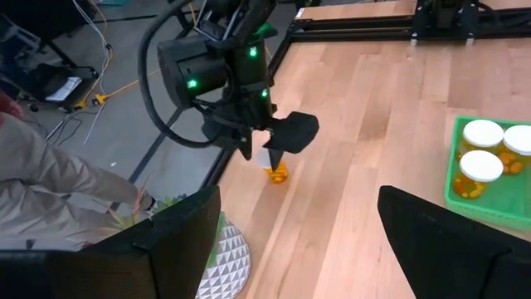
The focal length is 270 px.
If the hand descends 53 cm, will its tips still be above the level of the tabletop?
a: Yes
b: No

b

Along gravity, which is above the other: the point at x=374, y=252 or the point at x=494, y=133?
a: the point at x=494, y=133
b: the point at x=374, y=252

a

